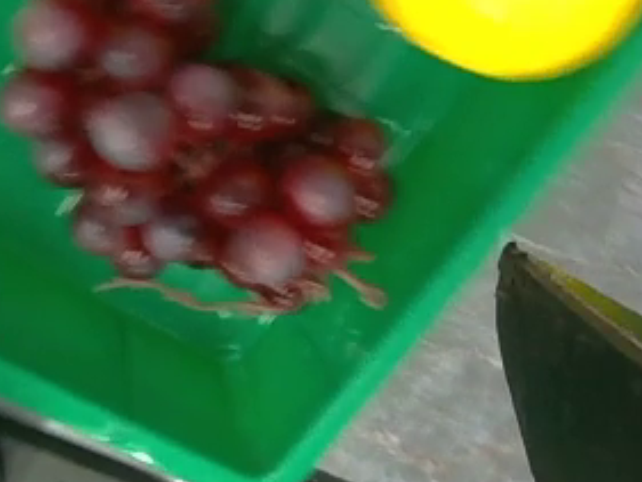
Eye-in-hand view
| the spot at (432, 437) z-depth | 388 mm. |
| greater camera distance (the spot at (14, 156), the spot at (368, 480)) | The spot at (368, 480). |
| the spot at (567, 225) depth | 355 mm. |
